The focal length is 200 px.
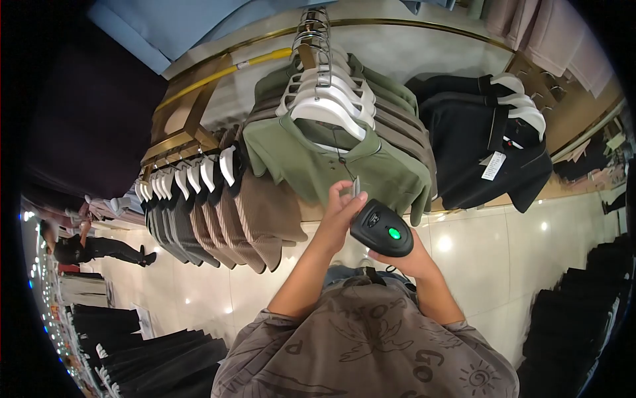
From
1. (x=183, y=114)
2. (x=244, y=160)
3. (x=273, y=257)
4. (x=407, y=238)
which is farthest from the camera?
(x=273, y=257)

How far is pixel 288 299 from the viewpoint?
34.5 centimetres

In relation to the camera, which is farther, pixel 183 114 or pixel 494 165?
pixel 494 165

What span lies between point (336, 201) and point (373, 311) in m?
0.220

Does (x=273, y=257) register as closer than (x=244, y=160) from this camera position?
No

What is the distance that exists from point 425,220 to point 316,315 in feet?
4.382

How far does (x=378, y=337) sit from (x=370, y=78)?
0.503 metres

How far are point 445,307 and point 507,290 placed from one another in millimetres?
1761

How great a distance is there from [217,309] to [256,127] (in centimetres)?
184.7

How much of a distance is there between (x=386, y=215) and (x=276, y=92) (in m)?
0.398

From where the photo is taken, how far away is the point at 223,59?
391 millimetres

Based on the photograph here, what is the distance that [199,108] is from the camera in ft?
1.076

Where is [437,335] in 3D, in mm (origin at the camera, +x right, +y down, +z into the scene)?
(153, 192, 226)

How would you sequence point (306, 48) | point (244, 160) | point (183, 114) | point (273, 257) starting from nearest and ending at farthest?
point (306, 48) < point (183, 114) < point (244, 160) < point (273, 257)

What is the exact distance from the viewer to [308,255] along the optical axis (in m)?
0.347

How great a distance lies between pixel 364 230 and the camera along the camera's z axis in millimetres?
274

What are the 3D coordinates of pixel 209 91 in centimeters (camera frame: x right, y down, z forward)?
(-28.4, -26.2, 34.7)

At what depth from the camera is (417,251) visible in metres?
0.297

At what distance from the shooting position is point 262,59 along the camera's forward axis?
1.040 feet

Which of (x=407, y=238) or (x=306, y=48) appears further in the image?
(x=407, y=238)

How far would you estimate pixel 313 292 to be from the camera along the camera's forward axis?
35.8 cm

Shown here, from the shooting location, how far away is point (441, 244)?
1.421 meters

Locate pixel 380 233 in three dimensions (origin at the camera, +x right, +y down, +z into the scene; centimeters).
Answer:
(6.3, 3.8, 26.9)
